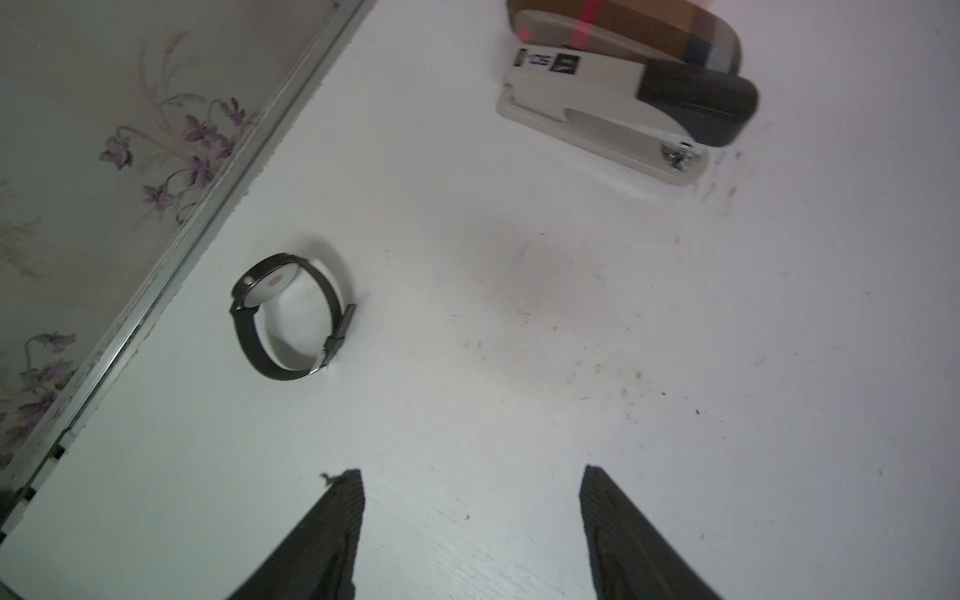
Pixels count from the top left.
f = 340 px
[request] How far off is the brown-topped stapler seen at 623,94 from whoever took this picture? [cm] Roughly is fine.
[reply] Roughly 20 cm.
[request] How far off is the slim black watch seen at 290,316 from whoever took this picture? [cm] Roughly is fine.
[reply] Roughly 22 cm.
[request] what sideways move puts the gripper in line with the slim black watch seen at 290,316? [cm] Roughly is fine.
[reply] Left: 12 cm.
[request] Which way, and how far, should the hand shift sideways to be centered on the brown-topped stapler seen at 623,94? [cm] Roughly is fine.
[reply] Right: 9 cm.
